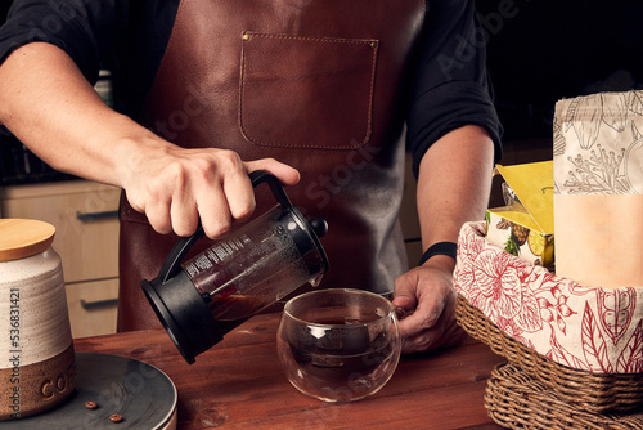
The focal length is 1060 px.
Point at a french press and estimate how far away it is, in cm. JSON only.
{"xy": [237, 274], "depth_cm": 94.4}
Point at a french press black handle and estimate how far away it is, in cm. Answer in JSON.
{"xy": [198, 234], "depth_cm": 92.0}
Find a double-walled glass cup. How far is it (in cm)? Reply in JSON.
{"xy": [338, 344], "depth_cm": 90.9}
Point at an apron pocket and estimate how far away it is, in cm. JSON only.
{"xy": [306, 90], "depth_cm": 132.4}
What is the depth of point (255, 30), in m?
1.300
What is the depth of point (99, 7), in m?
1.244
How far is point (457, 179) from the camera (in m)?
1.364
